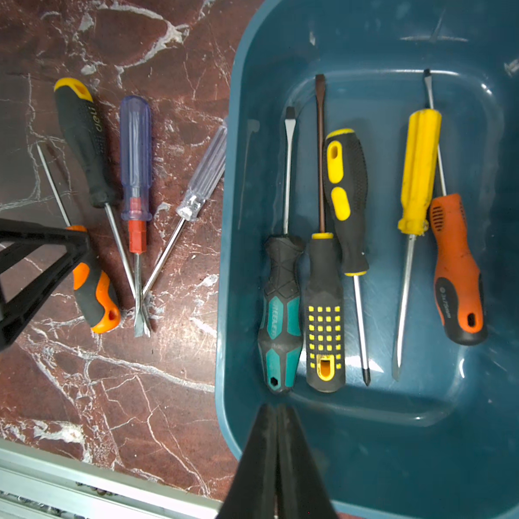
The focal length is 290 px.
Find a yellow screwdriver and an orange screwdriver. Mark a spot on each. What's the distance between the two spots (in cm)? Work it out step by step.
Yellow screwdriver: at (425, 120), depth ≈ 16.8 cm
Orange screwdriver: at (457, 280), depth ≈ 16.9 cm
Gap across the image ≈ 8.8 cm
Depth gap = 16.9 - 16.8 = 0.1 cm
Total distance = √(gap across the image² + depth gap²) = √(8.8² + 0.1²) = 8.8 cm
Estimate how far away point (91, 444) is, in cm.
25.6
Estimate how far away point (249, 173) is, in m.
0.161
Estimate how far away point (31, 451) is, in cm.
26.9
